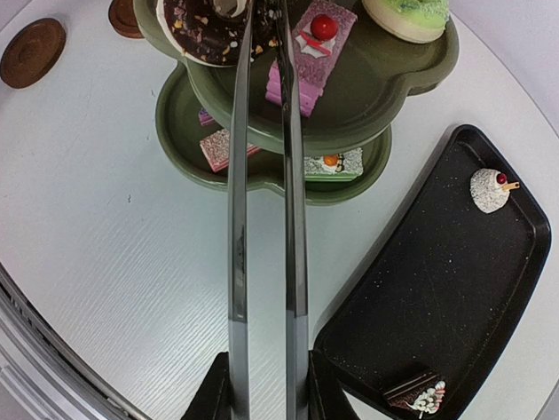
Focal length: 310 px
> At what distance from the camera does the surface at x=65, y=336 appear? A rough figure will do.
It's about 26 centimeters away.
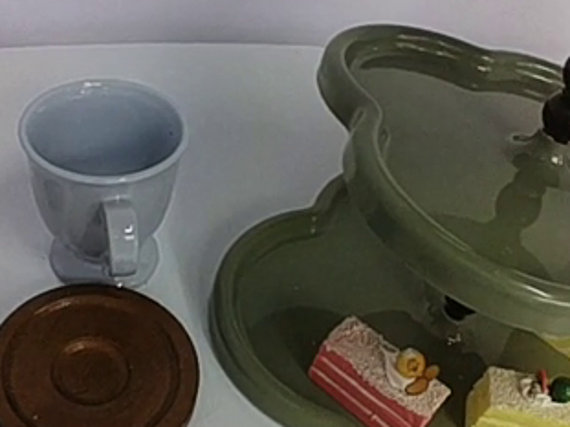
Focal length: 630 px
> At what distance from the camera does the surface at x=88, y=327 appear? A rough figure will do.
It's about 31 centimeters away.
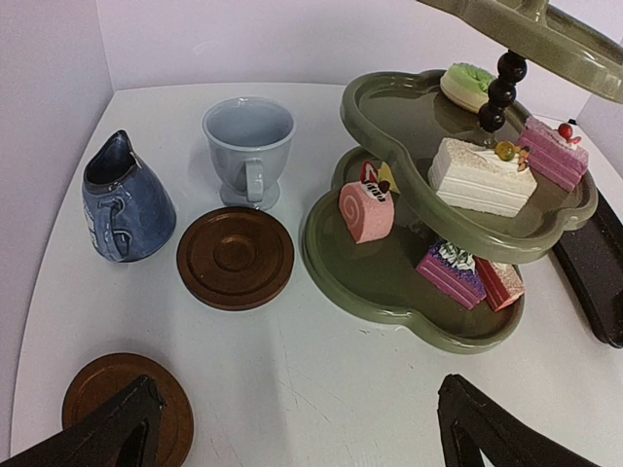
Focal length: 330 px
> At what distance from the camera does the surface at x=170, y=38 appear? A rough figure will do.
It's about 45 centimeters away.
